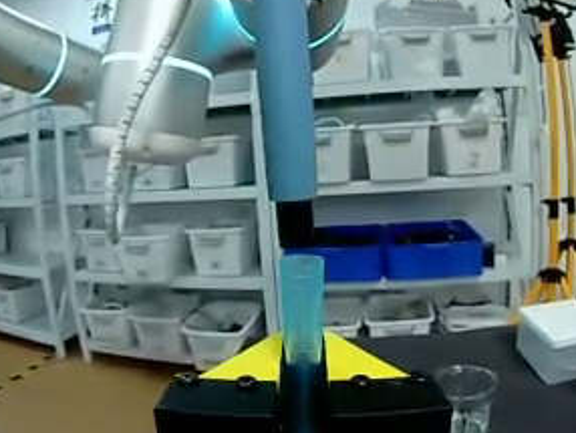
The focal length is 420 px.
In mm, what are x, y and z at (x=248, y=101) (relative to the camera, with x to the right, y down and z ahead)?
(-176, -503, 1821)

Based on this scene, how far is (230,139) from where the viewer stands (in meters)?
1.891

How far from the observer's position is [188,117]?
330 mm

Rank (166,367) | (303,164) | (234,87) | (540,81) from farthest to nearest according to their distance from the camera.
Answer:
(166,367) → (234,87) → (540,81) → (303,164)

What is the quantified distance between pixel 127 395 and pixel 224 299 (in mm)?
747

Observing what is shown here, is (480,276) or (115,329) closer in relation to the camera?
(480,276)

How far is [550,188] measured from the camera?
1487 mm

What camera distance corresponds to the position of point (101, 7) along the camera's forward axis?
2.504m

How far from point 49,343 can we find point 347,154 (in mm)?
2091

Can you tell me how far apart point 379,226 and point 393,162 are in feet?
2.165

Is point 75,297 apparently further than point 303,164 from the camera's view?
Yes

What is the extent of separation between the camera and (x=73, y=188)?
231.0 cm

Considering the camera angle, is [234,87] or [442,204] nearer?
[234,87]

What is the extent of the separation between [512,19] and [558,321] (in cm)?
159.4

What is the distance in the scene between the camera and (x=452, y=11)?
80.99 inches

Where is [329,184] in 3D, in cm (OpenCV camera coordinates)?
(17.1, -13.4, 175.6)

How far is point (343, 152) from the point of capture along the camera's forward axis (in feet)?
5.603

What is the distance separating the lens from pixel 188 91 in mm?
324

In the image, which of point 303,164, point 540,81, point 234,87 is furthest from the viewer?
point 234,87

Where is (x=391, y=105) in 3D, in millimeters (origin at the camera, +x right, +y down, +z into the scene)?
(529, -563, 2075)

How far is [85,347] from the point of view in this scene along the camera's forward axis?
7.161 feet

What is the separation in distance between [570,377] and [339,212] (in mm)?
1926

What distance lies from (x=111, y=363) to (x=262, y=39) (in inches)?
97.13
